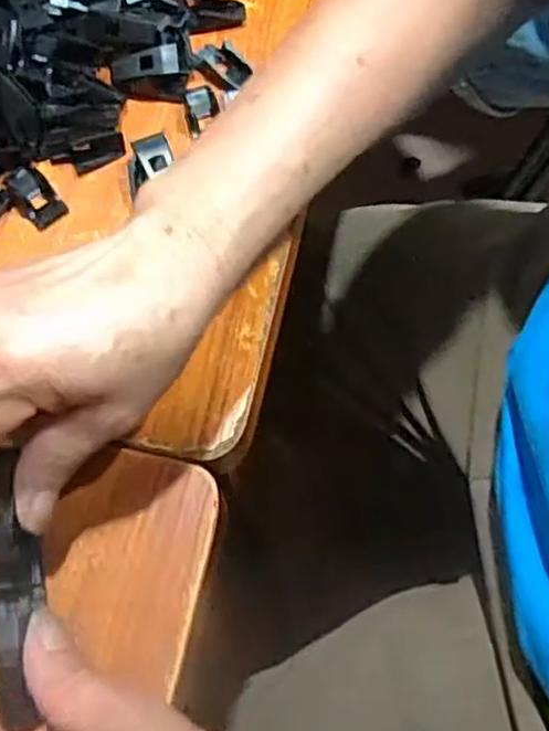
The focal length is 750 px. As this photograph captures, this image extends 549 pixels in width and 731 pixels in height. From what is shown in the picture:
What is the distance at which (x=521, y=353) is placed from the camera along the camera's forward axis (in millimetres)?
378

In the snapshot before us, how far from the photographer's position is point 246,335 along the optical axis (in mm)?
353

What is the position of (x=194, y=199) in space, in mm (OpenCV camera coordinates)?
(-31, -66, 278)

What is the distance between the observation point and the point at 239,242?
0.279 m

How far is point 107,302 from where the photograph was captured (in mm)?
263

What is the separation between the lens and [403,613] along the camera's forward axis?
476 millimetres

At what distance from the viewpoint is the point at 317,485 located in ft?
1.812

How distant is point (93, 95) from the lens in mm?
396

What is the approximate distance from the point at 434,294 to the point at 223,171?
0.255 metres

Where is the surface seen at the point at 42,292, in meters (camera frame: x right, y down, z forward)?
(-0.083, -0.029, 0.265)

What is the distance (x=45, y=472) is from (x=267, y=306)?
5.00 inches

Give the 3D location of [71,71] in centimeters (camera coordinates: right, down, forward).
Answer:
(-11.7, -17.1, 40.4)

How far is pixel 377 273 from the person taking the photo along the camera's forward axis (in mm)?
521

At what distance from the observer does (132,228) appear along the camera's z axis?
278mm
